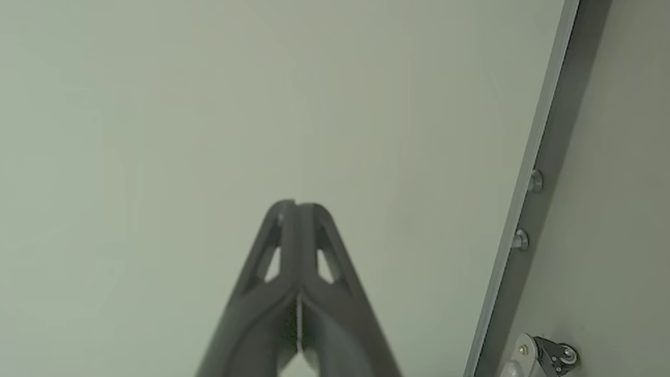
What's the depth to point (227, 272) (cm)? 75.9 centimetres
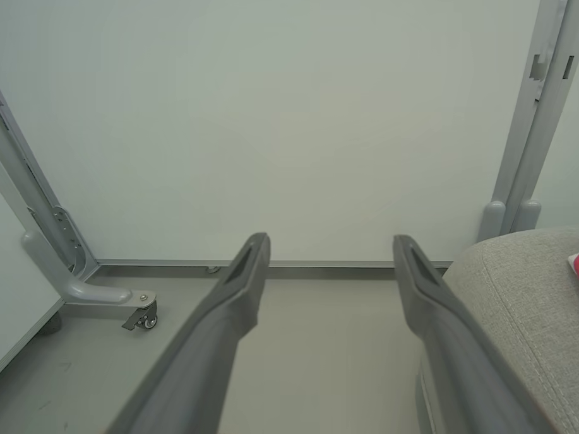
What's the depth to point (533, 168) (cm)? 52.9 centimetres
